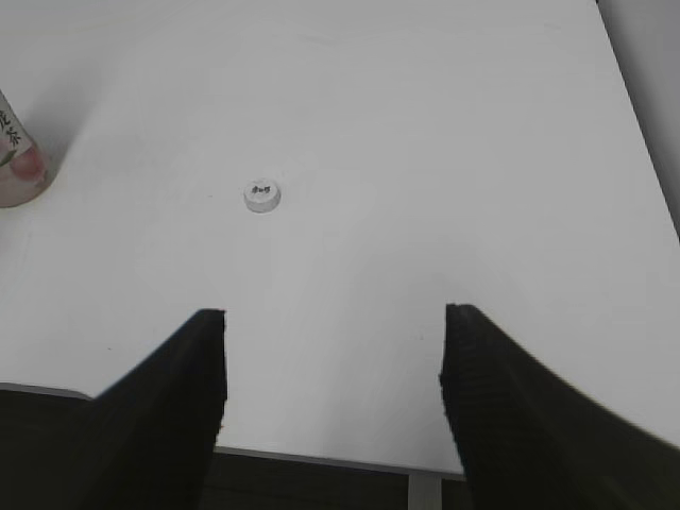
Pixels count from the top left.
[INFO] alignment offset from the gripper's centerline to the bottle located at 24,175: 10.2 inches left, 2.6 inches down.
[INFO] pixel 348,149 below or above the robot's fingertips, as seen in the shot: Above.
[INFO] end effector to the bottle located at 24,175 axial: 13.2 inches.
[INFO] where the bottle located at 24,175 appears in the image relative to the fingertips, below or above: Above.
